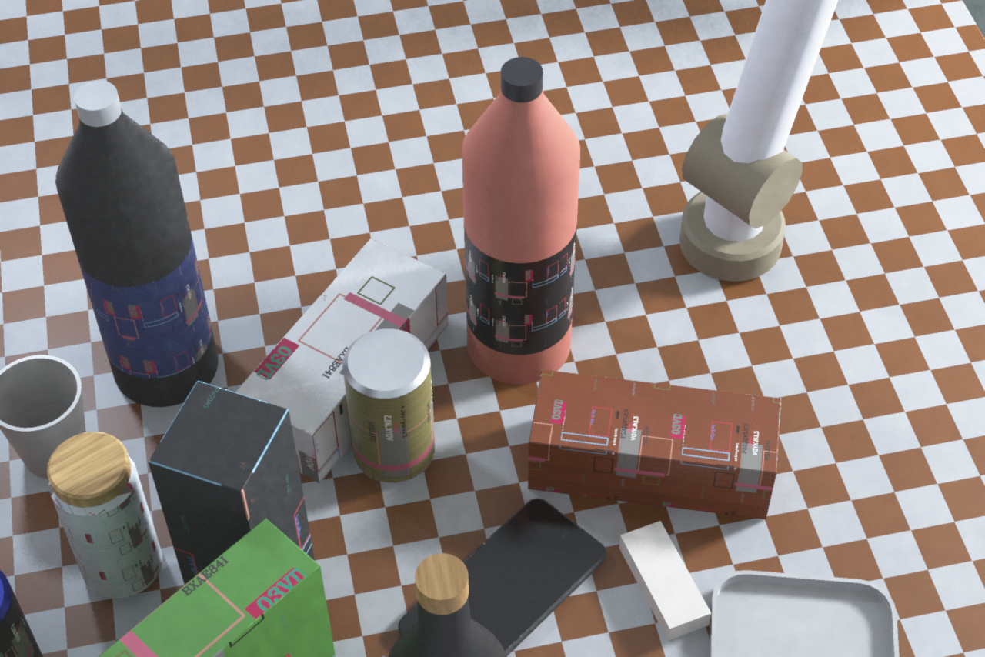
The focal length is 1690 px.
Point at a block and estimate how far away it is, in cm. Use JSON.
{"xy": [664, 580], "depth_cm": 126.7}
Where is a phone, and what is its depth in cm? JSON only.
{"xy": [525, 571], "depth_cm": 128.5}
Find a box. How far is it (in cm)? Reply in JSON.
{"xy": [227, 475], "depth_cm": 109.5}
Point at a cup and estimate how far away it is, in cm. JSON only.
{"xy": [39, 404], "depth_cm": 135.5}
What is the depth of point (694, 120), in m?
1.597
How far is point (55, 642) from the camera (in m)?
1.259
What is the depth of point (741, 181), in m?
1.388
